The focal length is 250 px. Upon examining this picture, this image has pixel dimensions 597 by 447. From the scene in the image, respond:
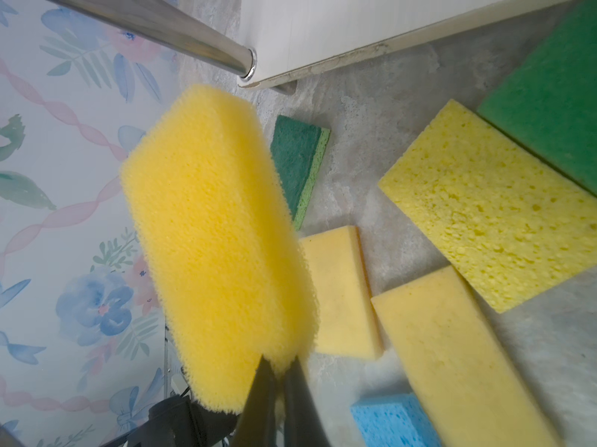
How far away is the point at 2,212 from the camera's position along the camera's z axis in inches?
15.01

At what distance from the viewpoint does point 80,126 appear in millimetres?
454

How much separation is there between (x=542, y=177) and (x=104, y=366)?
75.4 cm

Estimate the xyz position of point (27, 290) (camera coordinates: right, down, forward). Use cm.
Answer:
(-48.9, 11.3, 41.3)

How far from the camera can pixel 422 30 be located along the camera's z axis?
0.512ft

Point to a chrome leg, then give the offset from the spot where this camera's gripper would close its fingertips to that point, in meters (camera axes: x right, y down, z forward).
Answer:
(172, 34), offset (-0.096, -0.198, 0.108)

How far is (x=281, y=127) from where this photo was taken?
0.977 ft

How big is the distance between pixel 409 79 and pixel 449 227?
0.402 feet

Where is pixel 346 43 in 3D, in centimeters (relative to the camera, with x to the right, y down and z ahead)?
(3.3, -12.2, 18.6)

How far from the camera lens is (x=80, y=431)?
0.503m

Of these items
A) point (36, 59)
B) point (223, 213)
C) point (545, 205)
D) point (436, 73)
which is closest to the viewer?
point (223, 213)

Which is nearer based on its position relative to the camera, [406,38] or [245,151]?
[245,151]

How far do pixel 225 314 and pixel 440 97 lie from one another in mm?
221

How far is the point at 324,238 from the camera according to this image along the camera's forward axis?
260 millimetres

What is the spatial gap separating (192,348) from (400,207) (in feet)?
0.597

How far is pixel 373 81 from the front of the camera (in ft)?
0.795

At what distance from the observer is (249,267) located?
8.3cm

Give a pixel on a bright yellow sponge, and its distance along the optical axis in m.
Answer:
[211, 231], 0.089 m

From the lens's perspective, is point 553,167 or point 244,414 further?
point 553,167
